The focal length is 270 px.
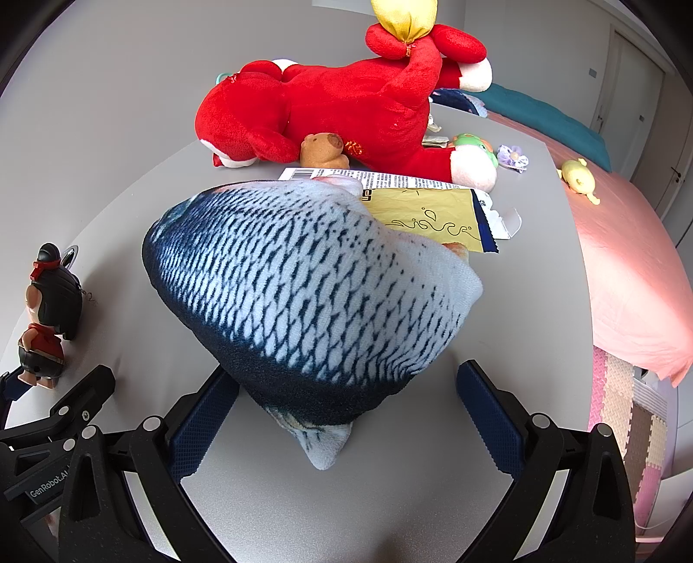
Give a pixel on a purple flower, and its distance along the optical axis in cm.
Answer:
(513, 157), 23.8 cm

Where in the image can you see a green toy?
(472,141)

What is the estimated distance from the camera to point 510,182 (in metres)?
0.23

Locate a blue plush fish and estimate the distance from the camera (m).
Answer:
(302, 294), 0.081 m

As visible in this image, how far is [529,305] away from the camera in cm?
13.8

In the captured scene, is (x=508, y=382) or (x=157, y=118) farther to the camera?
(x=157, y=118)

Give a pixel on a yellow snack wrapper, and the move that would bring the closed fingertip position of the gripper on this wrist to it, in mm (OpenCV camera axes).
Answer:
(433, 214), offset (45, -77, 1)

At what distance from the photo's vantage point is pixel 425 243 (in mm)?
95

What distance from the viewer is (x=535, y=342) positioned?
0.410 ft

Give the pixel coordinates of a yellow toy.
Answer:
(578, 176)

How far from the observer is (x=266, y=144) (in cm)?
15.8

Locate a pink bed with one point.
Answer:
(629, 259)

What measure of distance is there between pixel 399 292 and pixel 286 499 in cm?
9.5

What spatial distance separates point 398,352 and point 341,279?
3.0 cm

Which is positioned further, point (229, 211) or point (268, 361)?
point (229, 211)

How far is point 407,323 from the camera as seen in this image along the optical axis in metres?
0.08

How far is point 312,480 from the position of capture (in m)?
0.09

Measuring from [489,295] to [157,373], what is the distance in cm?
19.4

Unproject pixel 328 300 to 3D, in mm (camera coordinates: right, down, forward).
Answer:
(-5, 3, 80)

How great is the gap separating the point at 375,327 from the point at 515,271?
0.13 meters

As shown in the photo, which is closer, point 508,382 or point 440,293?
point 440,293

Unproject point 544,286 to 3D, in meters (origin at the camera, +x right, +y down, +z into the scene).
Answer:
(0.137, -0.003, 0.147)

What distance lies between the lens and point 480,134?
1.046ft
